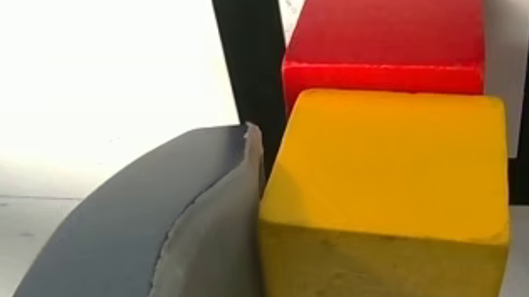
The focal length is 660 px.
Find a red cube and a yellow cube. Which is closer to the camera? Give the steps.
Red cube: at (385, 41), depth ≈ 13.6 cm
Yellow cube: at (393, 217), depth ≈ 10.4 cm
Comparison: 10.4 < 13.6
Answer: yellow cube
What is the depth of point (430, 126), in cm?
11.8
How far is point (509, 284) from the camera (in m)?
0.22
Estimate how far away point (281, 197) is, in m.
0.11
